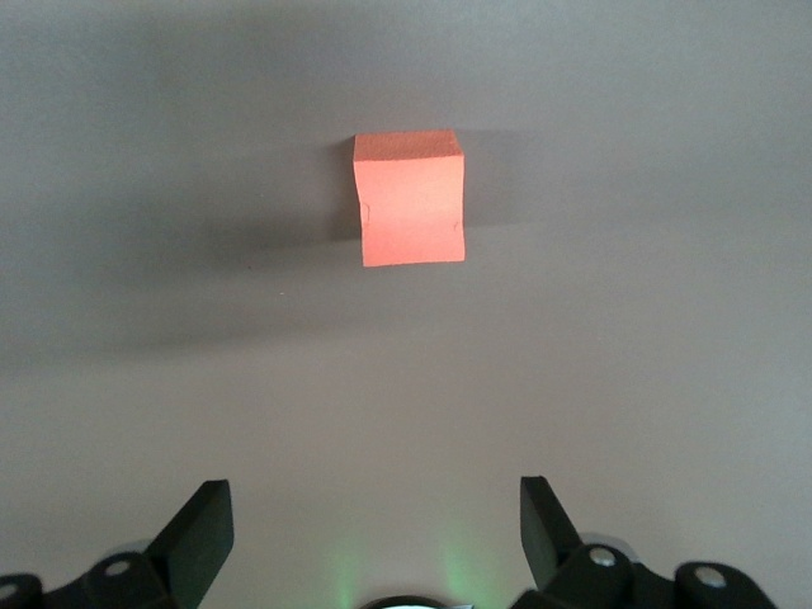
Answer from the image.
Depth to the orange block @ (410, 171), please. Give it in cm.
It's 26.4cm away.
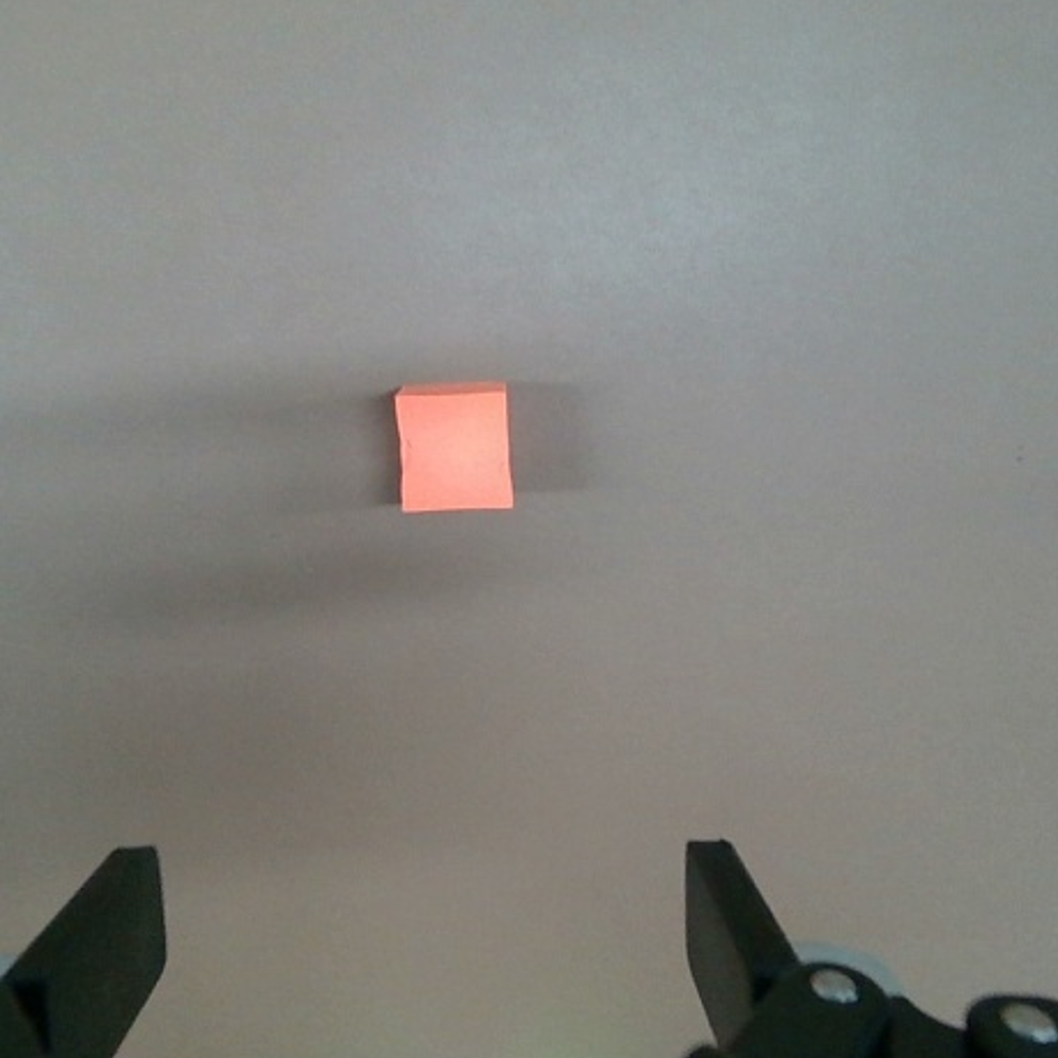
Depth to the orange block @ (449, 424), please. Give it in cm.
It's 46.8cm away.
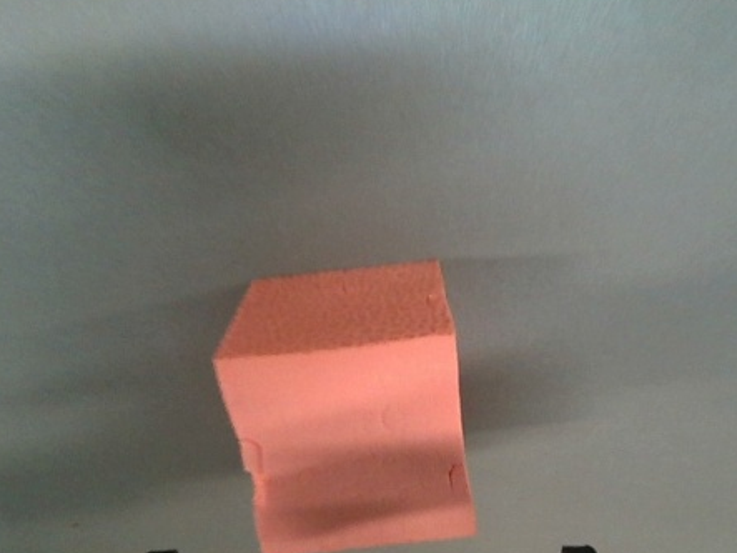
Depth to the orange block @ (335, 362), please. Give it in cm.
It's 16.3cm away.
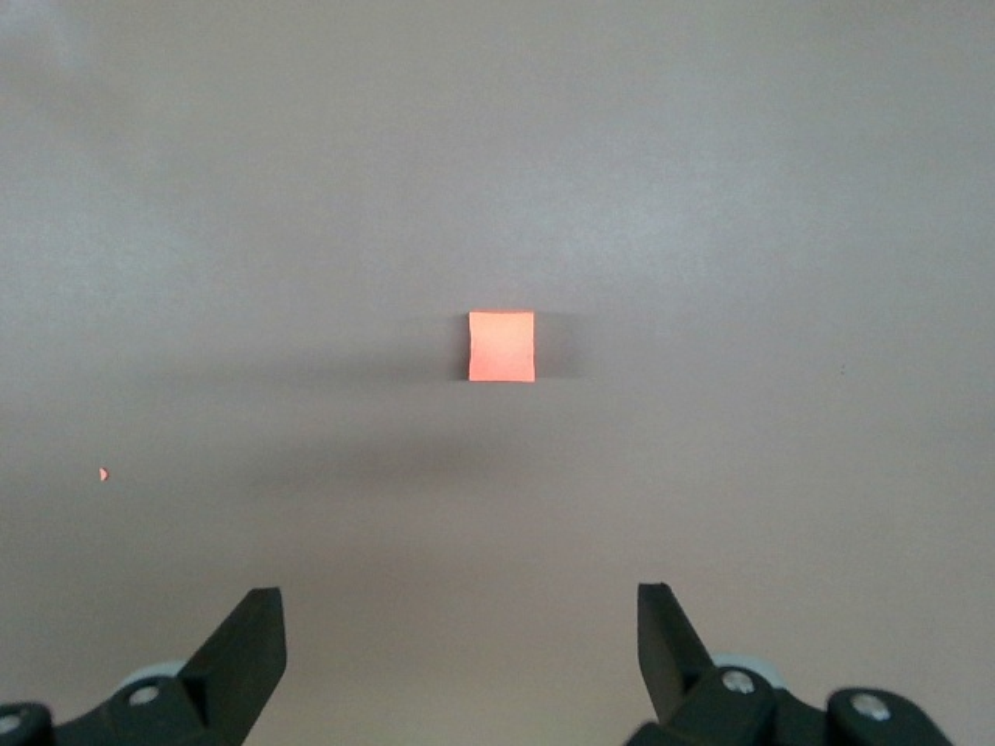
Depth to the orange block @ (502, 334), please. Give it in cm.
It's 54.6cm away.
